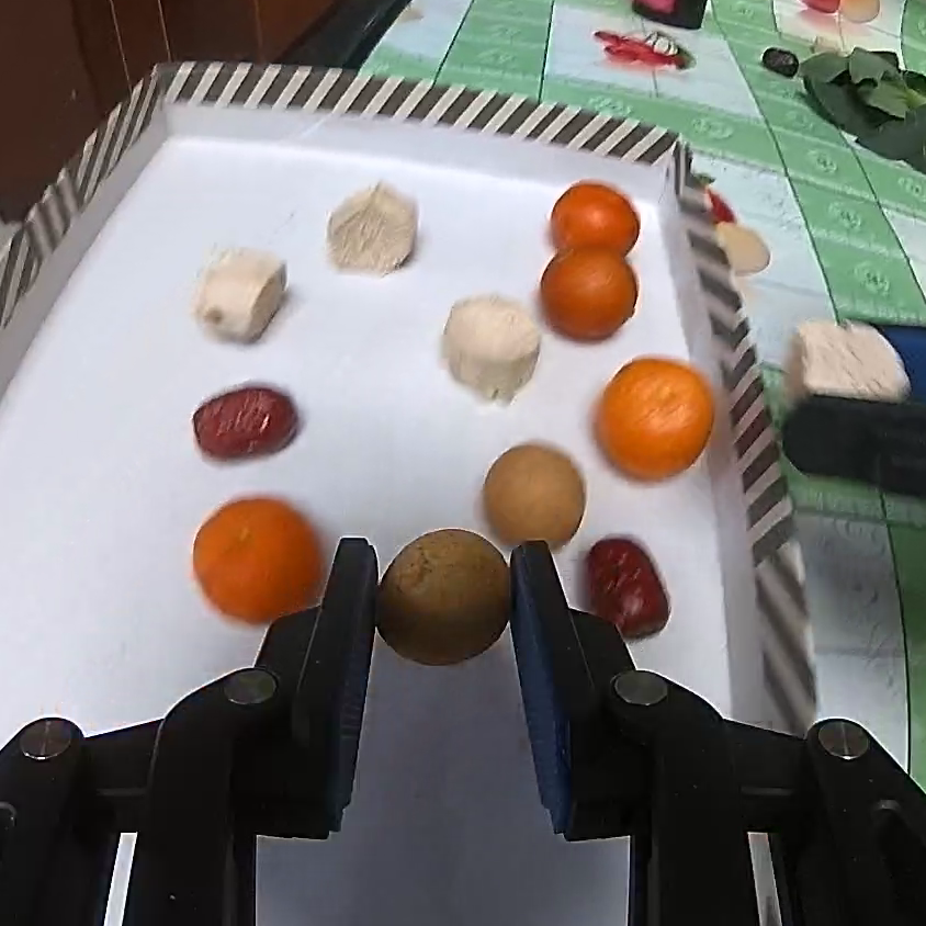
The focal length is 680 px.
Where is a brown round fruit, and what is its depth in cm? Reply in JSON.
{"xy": [533, 495], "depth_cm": 15.7}
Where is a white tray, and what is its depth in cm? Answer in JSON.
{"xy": [32, 564], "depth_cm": 15.0}
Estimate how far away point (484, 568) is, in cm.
11.2
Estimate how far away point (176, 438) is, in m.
0.18
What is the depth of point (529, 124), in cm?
25.1
